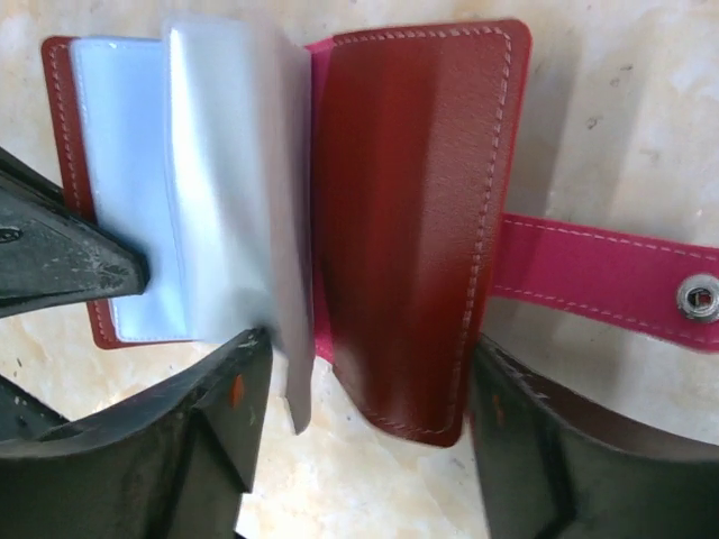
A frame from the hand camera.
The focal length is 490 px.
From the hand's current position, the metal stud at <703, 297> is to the right.
